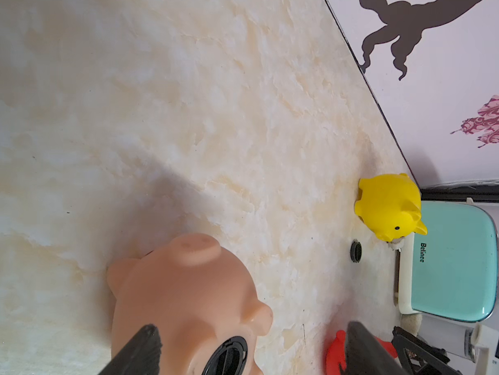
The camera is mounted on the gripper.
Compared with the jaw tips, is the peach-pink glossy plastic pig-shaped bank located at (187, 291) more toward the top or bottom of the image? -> top
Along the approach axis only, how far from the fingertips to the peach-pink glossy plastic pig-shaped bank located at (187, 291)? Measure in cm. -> 5.9
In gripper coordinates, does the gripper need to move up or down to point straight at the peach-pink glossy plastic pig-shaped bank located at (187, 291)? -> down
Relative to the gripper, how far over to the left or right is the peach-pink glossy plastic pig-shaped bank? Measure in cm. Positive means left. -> 3.7
